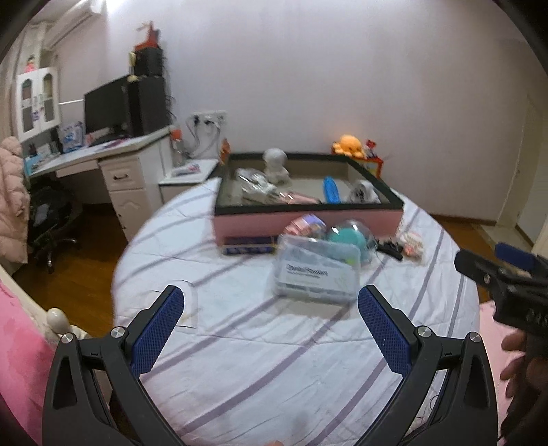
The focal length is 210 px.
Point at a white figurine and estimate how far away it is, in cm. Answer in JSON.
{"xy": [276, 174], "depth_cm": 42.2}
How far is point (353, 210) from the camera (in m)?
0.270
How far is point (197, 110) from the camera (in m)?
1.242
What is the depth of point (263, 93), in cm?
118.4
